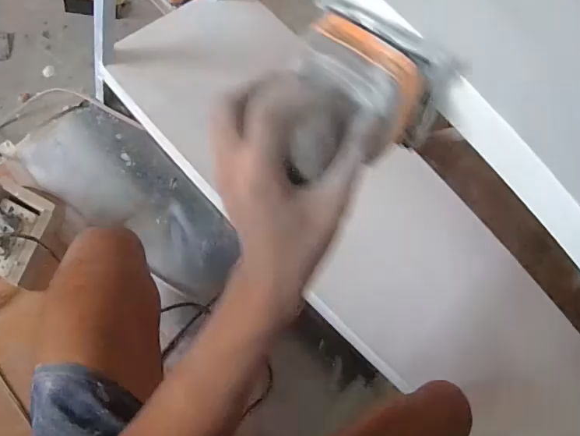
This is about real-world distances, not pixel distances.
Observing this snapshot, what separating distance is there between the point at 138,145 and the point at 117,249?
0.309m

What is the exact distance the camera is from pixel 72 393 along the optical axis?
467mm

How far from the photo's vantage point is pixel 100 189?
827 millimetres

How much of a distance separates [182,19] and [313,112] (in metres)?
0.672

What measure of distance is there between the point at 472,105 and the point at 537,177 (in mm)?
76

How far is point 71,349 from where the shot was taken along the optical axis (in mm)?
517

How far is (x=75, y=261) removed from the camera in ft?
1.912

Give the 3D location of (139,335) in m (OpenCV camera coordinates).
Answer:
(-0.187, 0.154, 0.574)

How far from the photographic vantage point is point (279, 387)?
2.701 feet

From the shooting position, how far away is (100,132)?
33.66 inches

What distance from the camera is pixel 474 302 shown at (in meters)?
0.891

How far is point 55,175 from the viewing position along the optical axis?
80.8cm

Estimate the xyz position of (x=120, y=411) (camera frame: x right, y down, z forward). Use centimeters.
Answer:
(-18.6, 22.8, 49.2)

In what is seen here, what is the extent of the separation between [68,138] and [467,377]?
0.910 metres

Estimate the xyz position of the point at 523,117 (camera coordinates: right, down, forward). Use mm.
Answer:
(176, -68, 322)

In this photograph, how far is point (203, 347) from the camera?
1.153 feet
